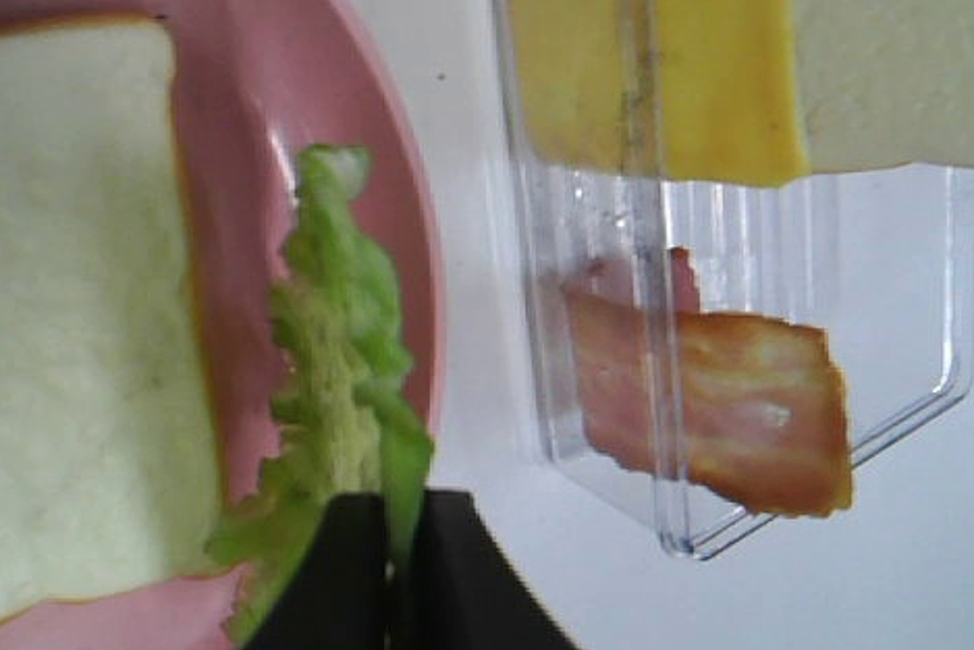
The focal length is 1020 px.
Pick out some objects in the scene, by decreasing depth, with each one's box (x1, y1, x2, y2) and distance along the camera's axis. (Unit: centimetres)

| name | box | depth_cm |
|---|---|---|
| bacon slice | [567, 247, 700, 312] | 24.0 |
| bacon slice | [565, 253, 851, 515] | 21.9 |

